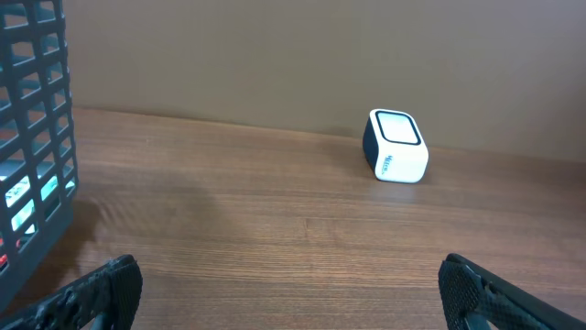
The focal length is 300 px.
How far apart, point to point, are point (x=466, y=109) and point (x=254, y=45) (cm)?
47.7 cm.
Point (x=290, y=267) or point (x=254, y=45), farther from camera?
Point (x=254, y=45).
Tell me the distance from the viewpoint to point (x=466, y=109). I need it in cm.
65.3 cm.
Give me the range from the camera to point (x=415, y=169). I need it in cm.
50.2 cm.
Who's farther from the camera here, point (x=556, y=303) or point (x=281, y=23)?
Point (x=281, y=23).
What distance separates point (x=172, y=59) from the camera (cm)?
55.8 cm.
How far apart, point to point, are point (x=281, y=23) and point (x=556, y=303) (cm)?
56.0 cm.
